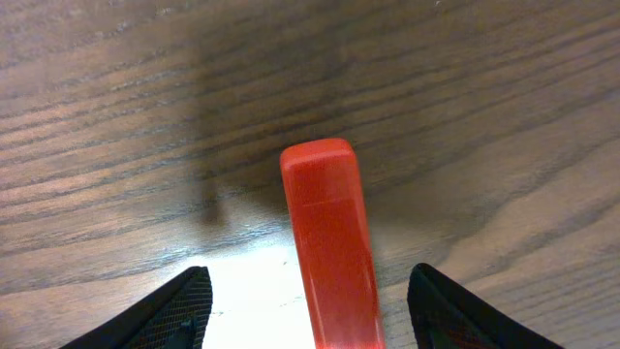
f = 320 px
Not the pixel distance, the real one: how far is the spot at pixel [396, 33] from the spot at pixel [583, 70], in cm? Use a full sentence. distance from the spot at pixel [396, 33] to the spot at pixel [583, 70] is roughly 7.7 centimeters
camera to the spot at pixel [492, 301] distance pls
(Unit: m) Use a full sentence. The distance between the lens and the spot at pixel [492, 301] is 0.131 meters.
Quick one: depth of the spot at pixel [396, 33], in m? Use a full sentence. The z-distance from the camera to the spot at pixel [396, 33] is 0.116 meters.
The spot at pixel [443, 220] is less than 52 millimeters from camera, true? No
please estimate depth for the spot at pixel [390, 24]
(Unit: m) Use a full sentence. The estimated depth of the spot at pixel [390, 24] from the camera is 0.115 meters.
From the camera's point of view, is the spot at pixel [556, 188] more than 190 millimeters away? No
